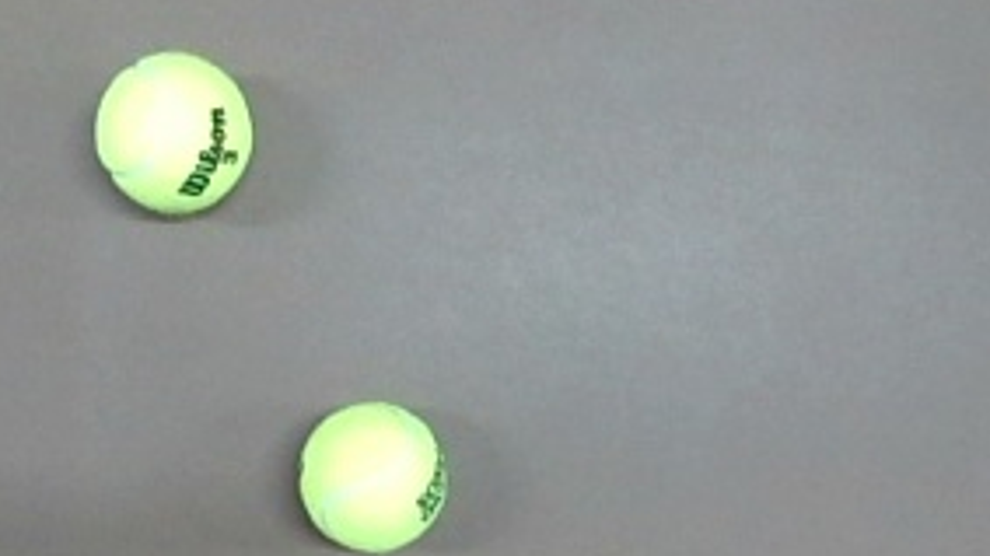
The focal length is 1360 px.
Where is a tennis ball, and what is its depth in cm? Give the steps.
Pixel: (176, 134)
Edge pixels: (118, 76), (230, 188)
Size in pixels = √((230 - 118)² + (188 - 76)²) = 158 px
Physical size ≈ 6.5 cm
Distance from the camera = focal length × physical size / size in pixels = 1360 × 6.5 / 158 = 55.9 cm
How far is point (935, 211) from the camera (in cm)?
66.8
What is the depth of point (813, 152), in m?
0.661
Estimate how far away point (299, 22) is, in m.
0.634
